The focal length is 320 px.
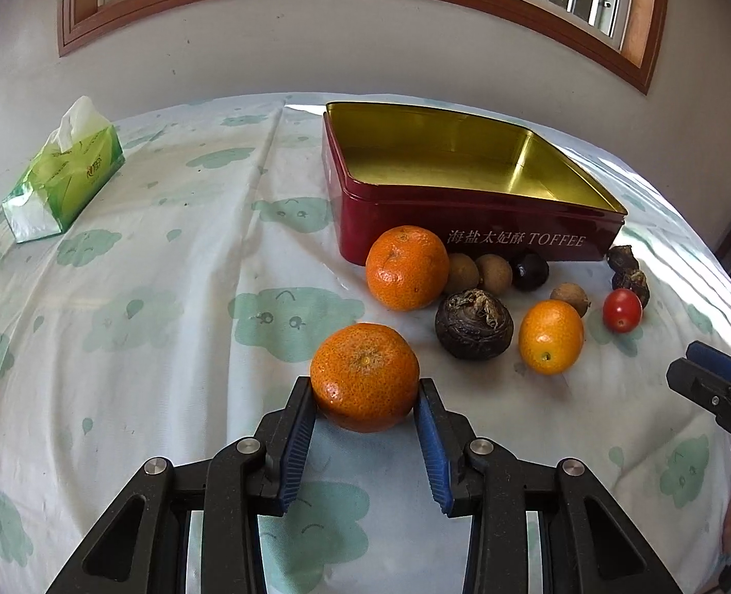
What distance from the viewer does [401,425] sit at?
0.397ft

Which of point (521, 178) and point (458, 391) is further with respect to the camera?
point (521, 178)

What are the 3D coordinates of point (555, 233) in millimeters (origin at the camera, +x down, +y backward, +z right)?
(-44, -186, 130)

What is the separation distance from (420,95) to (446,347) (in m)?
0.631

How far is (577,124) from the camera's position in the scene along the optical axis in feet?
1.996

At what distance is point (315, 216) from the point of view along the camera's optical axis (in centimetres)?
20.9

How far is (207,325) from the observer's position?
142 millimetres

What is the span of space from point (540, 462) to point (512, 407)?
3.0 cm

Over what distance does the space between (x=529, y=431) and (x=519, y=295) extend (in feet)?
0.285

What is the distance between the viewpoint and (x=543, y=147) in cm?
27.9

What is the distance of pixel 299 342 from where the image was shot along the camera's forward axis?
0.143 m

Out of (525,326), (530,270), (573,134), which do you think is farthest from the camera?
(573,134)

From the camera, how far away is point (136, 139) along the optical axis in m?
0.314

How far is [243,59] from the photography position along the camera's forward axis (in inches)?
18.44

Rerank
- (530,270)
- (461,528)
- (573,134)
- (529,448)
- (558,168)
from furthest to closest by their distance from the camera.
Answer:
(573,134), (558,168), (530,270), (529,448), (461,528)

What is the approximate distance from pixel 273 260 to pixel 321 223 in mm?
47

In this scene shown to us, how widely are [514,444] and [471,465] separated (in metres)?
0.063

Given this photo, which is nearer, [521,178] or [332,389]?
[332,389]

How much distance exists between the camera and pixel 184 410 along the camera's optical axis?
0.112 m

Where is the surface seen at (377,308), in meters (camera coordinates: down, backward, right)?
(0.006, -0.160, 0.006)

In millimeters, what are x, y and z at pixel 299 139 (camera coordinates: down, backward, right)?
(-168, -304, -70)

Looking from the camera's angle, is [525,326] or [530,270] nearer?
[525,326]

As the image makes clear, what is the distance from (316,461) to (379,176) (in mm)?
225
